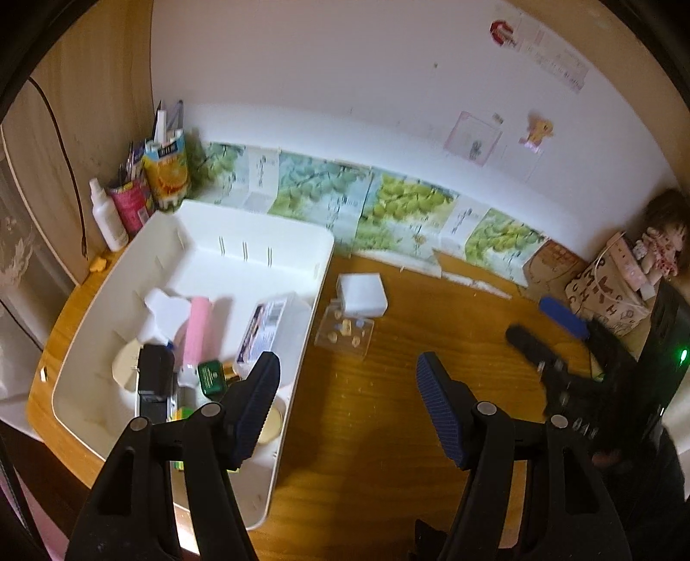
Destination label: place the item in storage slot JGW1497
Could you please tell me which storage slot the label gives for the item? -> The label says the item should go in storage slot JGW1497.
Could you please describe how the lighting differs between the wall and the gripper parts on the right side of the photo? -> The wall is brightly lit, while the gripper parts on the right are dark and shadowy.
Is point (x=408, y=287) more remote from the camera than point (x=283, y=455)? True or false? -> true
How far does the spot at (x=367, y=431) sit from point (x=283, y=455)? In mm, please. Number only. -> 94
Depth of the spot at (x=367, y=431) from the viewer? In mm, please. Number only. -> 260
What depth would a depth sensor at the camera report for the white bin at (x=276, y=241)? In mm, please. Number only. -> 326
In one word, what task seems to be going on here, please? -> Tidying
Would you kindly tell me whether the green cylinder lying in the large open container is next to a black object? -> The cylinder is pink, not green.
